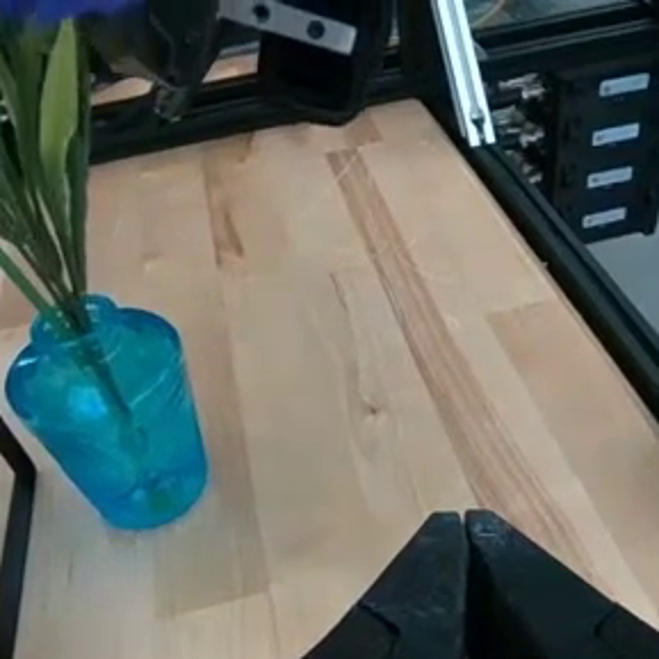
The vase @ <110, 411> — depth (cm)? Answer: about 28.5 centimetres
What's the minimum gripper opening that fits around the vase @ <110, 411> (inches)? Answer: about 2.5 inches
